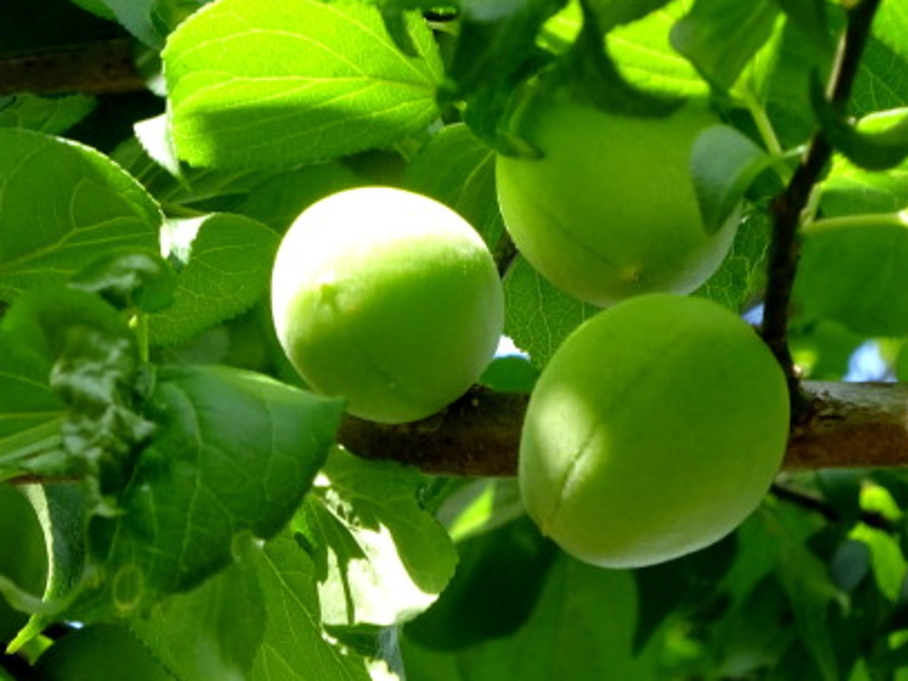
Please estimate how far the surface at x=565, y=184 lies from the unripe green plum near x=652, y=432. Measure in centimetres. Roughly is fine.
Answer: Taking depth into account, the surface at x=565, y=184 and the unripe green plum near x=652, y=432 are 4 centimetres apart.
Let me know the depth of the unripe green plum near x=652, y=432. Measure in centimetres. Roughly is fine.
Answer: The range from the camera to the unripe green plum near x=652, y=432 is 34 centimetres.
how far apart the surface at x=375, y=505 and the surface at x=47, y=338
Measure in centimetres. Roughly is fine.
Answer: The real-world distance between the surface at x=375, y=505 and the surface at x=47, y=338 is approximately 7 centimetres.
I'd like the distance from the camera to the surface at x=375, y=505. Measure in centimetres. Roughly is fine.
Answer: Relative to the camera, the surface at x=375, y=505 sits at a depth of 39 centimetres.
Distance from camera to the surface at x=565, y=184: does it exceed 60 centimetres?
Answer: no
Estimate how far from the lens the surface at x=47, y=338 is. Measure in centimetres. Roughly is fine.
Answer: Along the camera's viewing axis, the surface at x=47, y=338 is 34 centimetres out.
